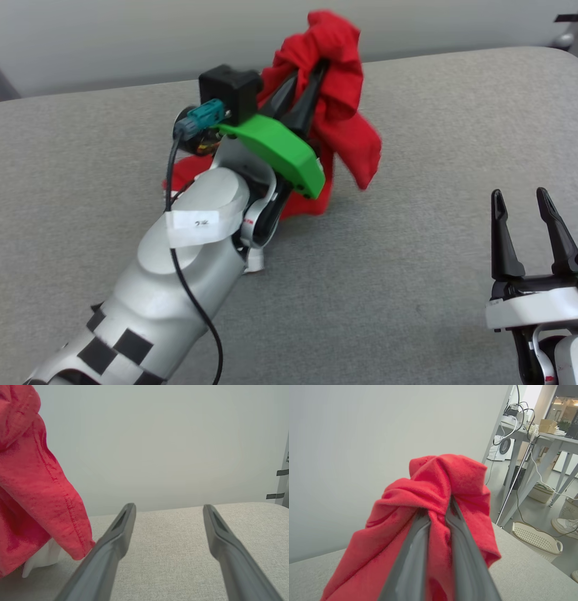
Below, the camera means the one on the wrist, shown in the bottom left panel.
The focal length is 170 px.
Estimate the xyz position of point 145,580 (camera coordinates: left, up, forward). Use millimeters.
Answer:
(-2, -136, 258)

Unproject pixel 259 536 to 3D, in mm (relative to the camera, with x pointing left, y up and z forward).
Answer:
(-228, -87, 308)

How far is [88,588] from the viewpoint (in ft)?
0.20

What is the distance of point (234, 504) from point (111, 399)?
0.49 m

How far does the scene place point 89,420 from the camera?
56.6 cm

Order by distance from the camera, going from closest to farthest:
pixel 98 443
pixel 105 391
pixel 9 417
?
pixel 9 417
pixel 105 391
pixel 98 443

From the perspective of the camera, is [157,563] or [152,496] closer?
[157,563]

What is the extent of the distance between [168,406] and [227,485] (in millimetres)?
348

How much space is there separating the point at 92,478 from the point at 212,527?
2.012 ft

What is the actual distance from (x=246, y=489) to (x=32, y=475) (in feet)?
2.10

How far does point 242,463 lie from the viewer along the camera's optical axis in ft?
1.82

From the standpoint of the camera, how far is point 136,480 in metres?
0.64

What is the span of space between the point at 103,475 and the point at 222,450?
0.43 metres

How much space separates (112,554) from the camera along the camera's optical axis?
0.08 meters

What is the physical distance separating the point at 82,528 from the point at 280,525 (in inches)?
15.45

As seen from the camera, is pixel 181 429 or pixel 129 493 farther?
pixel 129 493

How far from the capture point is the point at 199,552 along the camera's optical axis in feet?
0.95

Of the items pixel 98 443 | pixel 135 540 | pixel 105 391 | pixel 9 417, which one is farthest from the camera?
pixel 98 443

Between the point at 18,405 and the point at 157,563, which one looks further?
the point at 157,563

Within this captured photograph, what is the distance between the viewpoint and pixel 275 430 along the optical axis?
0.49 metres

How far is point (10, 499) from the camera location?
0.20 meters

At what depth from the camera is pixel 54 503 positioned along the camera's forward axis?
0.665 ft

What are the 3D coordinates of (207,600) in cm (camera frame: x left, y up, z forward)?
(-8.4, -14.5, 21.3)
